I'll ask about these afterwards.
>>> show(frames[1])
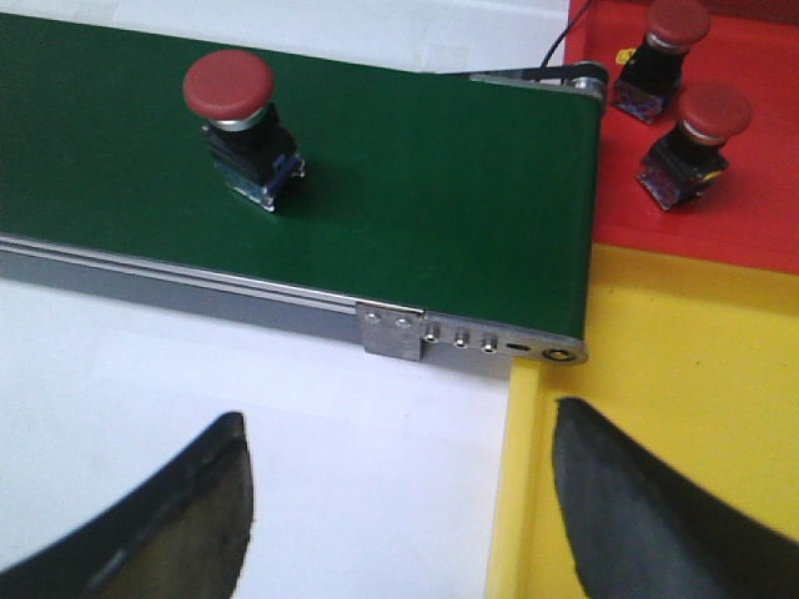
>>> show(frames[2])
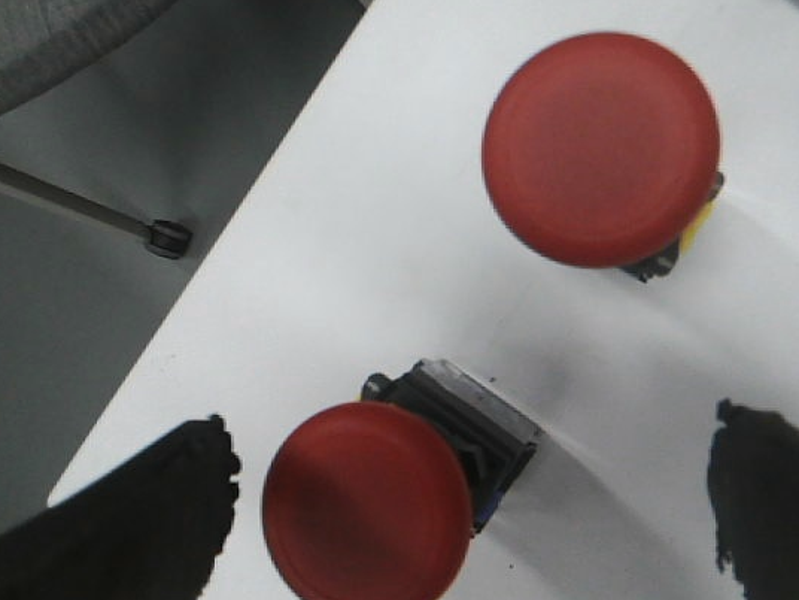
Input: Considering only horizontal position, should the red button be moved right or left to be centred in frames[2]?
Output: Left
